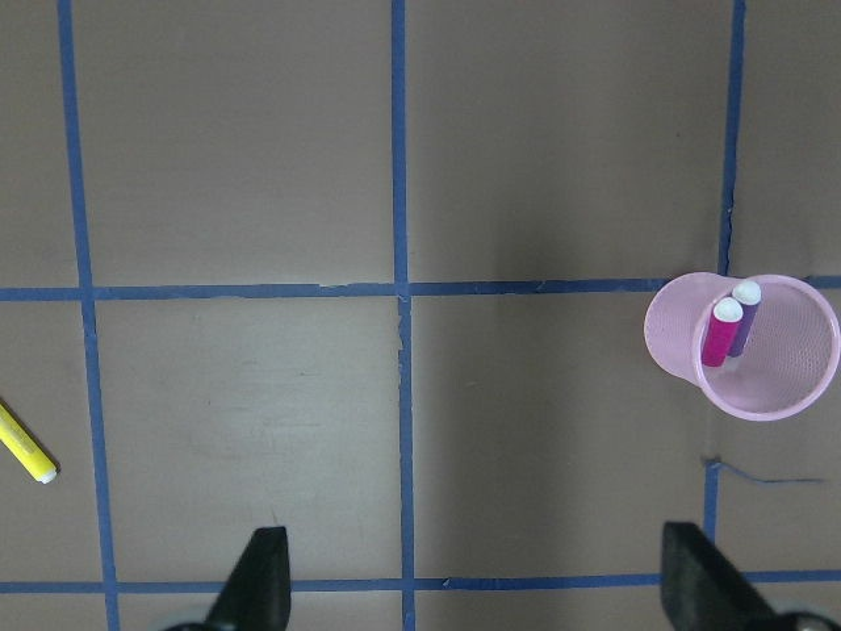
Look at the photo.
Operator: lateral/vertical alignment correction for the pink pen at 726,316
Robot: 6 inches right, 1 inch up.
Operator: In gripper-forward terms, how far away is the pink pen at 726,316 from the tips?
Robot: Approx. 8 inches.
